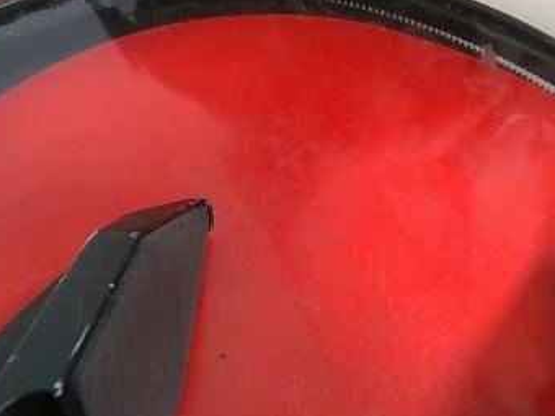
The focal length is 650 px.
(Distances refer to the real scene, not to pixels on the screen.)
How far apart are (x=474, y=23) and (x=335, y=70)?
3.6 cm

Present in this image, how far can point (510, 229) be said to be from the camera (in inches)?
4.64

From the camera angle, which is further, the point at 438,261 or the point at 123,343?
the point at 438,261

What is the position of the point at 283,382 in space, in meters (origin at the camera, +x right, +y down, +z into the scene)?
(0.001, 0.027, 0.102)

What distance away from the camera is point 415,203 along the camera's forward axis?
4.79 inches

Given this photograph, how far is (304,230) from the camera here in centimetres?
11.8

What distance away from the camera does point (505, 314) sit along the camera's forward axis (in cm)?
10.8

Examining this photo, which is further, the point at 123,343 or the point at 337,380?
the point at 337,380

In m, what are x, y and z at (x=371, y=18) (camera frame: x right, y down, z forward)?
(0.022, -0.046, 0.152)

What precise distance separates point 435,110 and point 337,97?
0.071 ft

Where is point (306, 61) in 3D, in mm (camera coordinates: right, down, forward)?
(7, -33, 145)

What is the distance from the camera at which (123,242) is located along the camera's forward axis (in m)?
0.08

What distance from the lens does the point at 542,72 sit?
14.1cm

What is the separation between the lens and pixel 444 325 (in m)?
0.11

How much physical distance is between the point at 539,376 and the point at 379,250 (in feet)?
0.11

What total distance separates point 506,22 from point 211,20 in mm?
69

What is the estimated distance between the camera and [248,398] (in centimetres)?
10.0

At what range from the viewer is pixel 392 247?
0.12 metres

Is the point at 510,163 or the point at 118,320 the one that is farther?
the point at 510,163

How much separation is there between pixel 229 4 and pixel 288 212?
0.06 m
